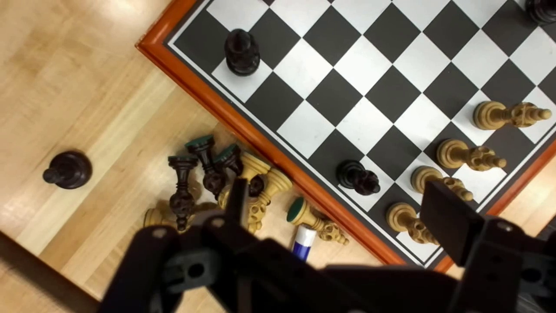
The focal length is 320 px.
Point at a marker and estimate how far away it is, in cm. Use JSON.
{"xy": [302, 244], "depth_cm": 31.1}
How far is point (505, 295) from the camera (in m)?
0.076
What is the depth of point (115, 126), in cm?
30.5
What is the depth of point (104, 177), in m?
0.309
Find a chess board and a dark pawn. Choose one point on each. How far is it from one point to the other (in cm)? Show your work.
Chess board: pixel (362, 117), depth ≈ 29.9 cm
Dark pawn: pixel (71, 169), depth ≈ 29.3 cm
Gap in the image plane ≈ 27.3 cm
Depth gap = 29.9 − 29.3 = 0.6 cm
Straight-line distance = √(gap in the image plane² + depth gap²) = √(27.3² + 0.6²) = 27.3 cm
